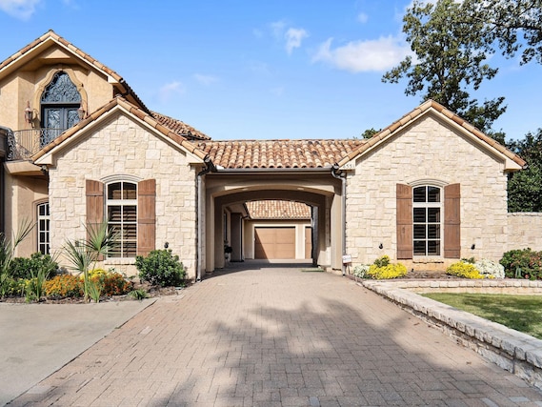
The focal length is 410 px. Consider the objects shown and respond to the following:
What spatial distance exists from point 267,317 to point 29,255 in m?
10.8

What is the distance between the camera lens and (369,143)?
13096 millimetres

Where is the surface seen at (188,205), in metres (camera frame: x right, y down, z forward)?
(-2.46, 0.06, 12.18)

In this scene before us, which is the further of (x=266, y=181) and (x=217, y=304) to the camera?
(x=266, y=181)

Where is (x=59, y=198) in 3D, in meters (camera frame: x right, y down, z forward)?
(-6.35, -0.14, 12.20)

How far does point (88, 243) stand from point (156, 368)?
18.6 feet

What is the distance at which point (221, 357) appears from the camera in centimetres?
539

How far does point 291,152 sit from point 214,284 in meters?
5.89

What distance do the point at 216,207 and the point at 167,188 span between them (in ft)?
14.9

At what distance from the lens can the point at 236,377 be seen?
4686 mm

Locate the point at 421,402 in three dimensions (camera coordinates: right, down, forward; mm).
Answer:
(1479, 1959, 4103)

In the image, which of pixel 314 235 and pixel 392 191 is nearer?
pixel 392 191

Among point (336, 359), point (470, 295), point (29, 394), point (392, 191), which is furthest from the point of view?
point (392, 191)

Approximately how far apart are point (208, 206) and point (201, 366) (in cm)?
965

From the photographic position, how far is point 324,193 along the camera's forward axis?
1513cm

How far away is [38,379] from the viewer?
15.0 feet

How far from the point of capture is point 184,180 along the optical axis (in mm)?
12172

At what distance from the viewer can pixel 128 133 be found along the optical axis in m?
12.2

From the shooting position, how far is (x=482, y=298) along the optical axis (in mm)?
9868

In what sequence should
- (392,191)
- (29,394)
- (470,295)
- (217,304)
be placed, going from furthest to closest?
(392,191) > (470,295) > (217,304) > (29,394)

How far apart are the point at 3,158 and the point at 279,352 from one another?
41.9 feet

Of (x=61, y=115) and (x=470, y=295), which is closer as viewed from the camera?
(x=470, y=295)

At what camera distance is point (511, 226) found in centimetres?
1447
